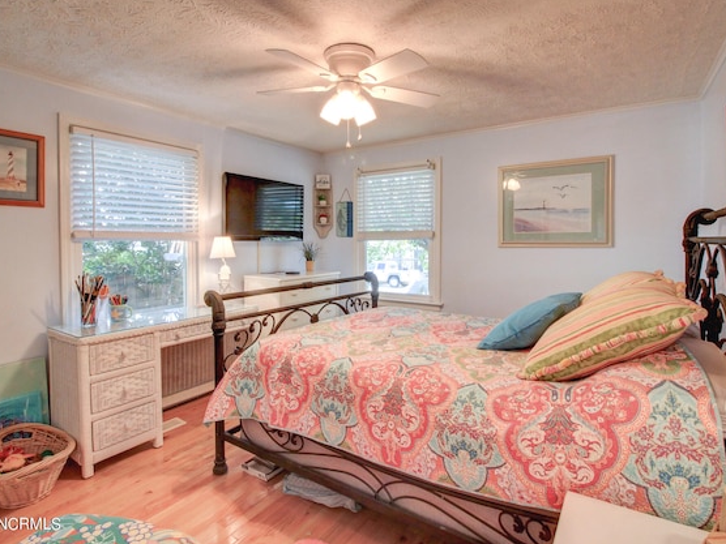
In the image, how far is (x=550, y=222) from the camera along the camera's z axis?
359 cm

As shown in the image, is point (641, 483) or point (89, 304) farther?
point (89, 304)

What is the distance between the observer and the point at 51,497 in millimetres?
2168

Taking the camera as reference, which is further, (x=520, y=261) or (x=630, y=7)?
(x=520, y=261)

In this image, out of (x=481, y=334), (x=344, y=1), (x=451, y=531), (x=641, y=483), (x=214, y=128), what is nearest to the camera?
(x=641, y=483)

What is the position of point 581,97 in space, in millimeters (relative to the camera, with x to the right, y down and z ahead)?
(1613, -1291, 3034)

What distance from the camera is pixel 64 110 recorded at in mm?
2736

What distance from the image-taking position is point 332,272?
467cm

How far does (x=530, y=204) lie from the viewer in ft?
12.0

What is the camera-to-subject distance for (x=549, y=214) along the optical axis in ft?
11.8

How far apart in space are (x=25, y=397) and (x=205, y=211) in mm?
1840

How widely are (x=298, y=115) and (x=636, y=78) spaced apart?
2.45 metres

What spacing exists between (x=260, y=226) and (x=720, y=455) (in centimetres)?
371

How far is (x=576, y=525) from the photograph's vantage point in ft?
3.29

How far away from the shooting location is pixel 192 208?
11.6 feet

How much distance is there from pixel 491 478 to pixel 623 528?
454 mm

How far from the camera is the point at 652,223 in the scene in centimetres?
322

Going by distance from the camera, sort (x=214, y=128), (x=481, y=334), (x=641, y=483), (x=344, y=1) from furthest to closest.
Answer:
(x=214, y=128) > (x=481, y=334) > (x=344, y=1) > (x=641, y=483)

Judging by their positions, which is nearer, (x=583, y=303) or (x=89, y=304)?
(x=583, y=303)

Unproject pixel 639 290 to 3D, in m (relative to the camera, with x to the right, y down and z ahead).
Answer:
(1.03, 0.07, 1.54)

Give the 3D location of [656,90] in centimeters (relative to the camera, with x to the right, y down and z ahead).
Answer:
(206, -128, 289)

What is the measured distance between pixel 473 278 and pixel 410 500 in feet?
8.65

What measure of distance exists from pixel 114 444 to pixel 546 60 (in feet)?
11.3
